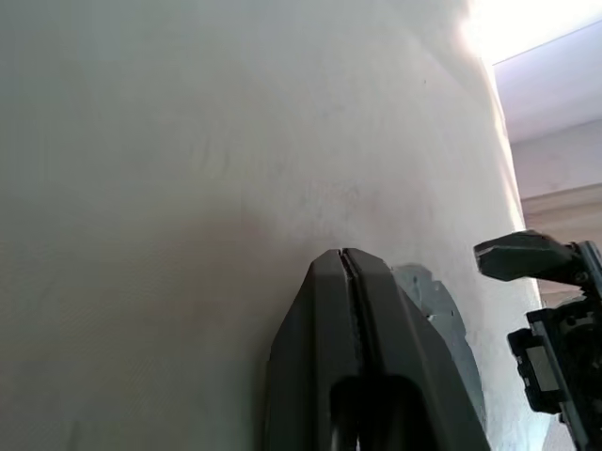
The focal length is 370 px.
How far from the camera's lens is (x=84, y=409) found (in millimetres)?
63

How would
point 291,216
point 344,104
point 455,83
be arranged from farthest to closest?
point 455,83, point 344,104, point 291,216

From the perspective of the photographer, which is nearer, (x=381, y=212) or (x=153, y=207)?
(x=153, y=207)

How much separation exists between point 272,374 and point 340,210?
0.08 metres

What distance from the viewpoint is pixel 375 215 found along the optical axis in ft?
0.51

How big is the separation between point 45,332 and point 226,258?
39 mm

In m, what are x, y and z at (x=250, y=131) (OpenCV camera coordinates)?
(-0.015, -0.028, 0.109)

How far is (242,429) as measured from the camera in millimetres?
77

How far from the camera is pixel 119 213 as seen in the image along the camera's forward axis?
0.07m

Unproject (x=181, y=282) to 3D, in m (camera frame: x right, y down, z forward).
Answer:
(-0.025, 0.012, 0.078)

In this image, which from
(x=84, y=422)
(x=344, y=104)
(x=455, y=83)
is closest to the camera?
(x=84, y=422)

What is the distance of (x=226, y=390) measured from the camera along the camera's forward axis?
77 mm

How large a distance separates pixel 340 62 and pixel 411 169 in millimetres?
71

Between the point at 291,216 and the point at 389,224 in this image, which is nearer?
the point at 291,216

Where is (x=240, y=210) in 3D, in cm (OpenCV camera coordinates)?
(-1.6, -0.4, 9.8)

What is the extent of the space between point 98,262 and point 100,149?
0.075ft

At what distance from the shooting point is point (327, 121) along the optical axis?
14.3 cm

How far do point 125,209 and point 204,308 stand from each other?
0.087ft

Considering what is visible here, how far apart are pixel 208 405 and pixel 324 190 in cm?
7.9

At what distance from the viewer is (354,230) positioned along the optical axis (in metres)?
0.14

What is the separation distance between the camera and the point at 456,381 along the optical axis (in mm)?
61

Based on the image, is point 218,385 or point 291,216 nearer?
point 218,385

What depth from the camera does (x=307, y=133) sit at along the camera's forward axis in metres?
0.13
